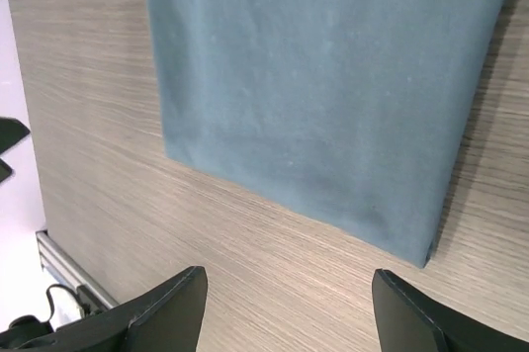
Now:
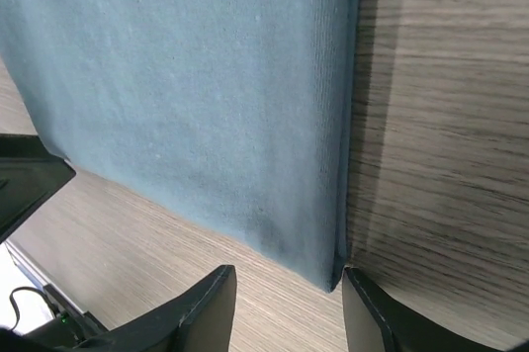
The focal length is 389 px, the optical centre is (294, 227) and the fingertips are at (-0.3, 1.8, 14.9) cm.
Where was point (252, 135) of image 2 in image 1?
[381, 153]
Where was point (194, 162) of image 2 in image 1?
[322, 169]
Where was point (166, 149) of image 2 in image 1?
[299, 159]
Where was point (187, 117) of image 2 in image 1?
[325, 137]
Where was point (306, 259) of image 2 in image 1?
[409, 243]
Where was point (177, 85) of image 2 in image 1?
[324, 114]
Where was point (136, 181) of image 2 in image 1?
[265, 181]
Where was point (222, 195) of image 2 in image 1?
[342, 195]
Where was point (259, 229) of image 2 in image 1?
[369, 222]
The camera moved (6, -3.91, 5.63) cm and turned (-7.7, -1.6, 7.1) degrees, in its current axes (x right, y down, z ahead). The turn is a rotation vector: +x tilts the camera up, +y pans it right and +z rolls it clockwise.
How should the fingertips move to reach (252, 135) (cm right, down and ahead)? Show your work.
Same point in image 1: (381, 153)
Lens distortion: small
Without the rotation = (381, 153) rotated by (7.7, 1.6, -7.1) degrees = (382, 85)
Parallax in x = 382 - 252 = 130 px
Pixels from centre = 382 - 294 = 88 px
Depth = (focal length * move right - pixels from centre * move ahead) / parallax = (389 * 6 - 88 * 5.63) / 130 = (2334 - 495.44) / 130 = 1838.56 / 130 = 14.1 cm
Right of the camera = (x - centre x) * depth / focal length = (252 - 294) * 14.1 / 389 = -1.5 cm
Down from the camera = (y - centre y) * depth / focal length = (135 - 227) * 14.1 / 389 = -3.3 cm
Offset = (right, down, depth) - fingertips = (-1.5, -3.3, 14.1) - (-0.3, 1.8, 14.9) = (-1.2, -5.1, -0.8) cm
Between the fingers? no
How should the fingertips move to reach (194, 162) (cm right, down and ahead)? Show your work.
Same point in image 1: (322, 169)
Lens distortion: small
Without the rotation = (322, 169) rotated by (7.7, 1.6, -7.1) degrees = (323, 110)
Parallax in x = 323 - 194 = 129 px
Pixels from centre = 323 - 294 = 29 px
Depth = (focal length * move right - pixels from centre * move ahead) / parallax = (389 * 6 - 29 * 5.63) / 129 = (2334 - 163.27) / 129 = 2170.73 / 129 = 16.8 cm
Right of the camera = (x - centre x) * depth / focal length = (194 - 294) * 16.8 / 389 = -4.3 cm
Down from the camera = (y - centre y) * depth / focal length = (162 - 227) * 16.8 / 389 = -2.8 cm
Offset = (right, down, depth) - fingertips = (-4.3, -2.8, 16.8) - (-0.3, 1.8, 14.9) = (-4.0, -4.6, 1.9) cm
Between the fingers? no
